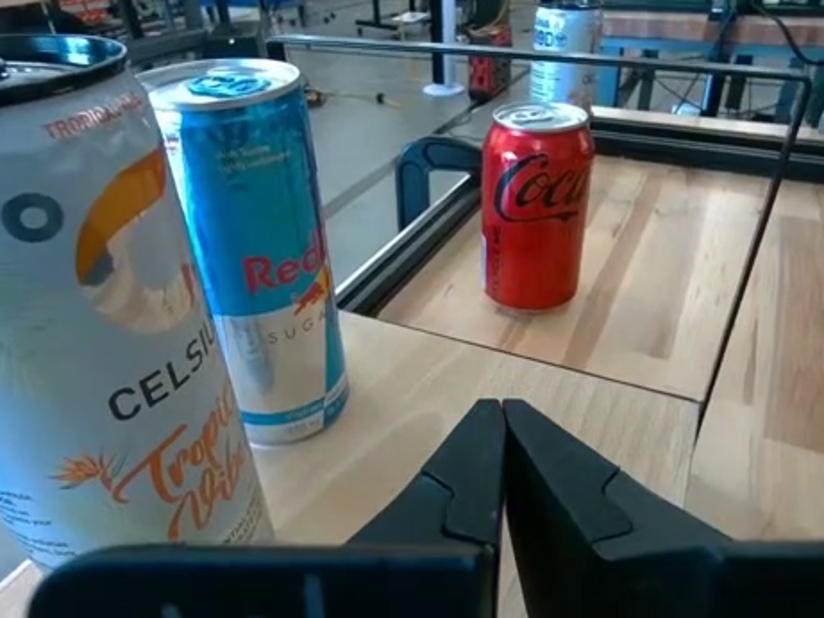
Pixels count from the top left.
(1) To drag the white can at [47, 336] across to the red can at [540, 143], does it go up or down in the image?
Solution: up
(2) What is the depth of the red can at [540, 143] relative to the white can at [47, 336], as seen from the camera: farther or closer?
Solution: farther
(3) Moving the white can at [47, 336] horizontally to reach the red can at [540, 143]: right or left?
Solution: right
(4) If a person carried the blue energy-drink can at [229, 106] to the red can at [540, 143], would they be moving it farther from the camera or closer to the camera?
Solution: farther
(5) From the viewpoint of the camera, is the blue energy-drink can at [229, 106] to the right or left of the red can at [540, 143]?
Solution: left
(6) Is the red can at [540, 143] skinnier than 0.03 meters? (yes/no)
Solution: no
